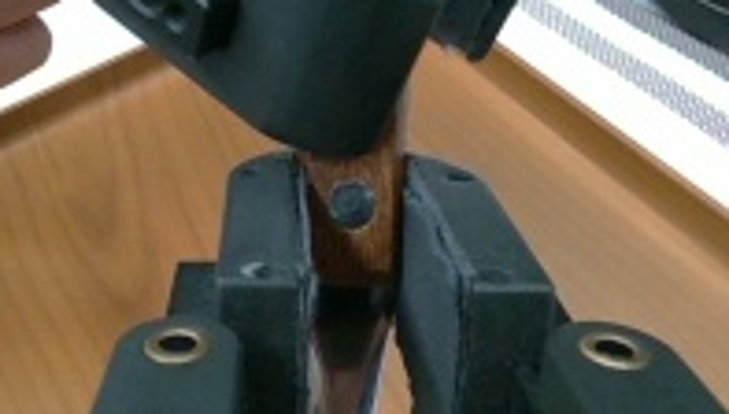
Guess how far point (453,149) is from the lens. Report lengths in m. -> Its depth is about 0.261 m.
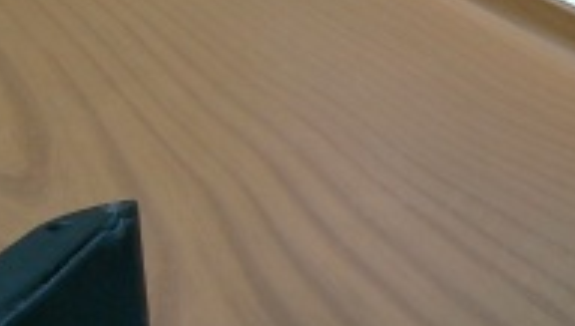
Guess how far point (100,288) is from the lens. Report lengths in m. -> Its depth is about 0.081 m.
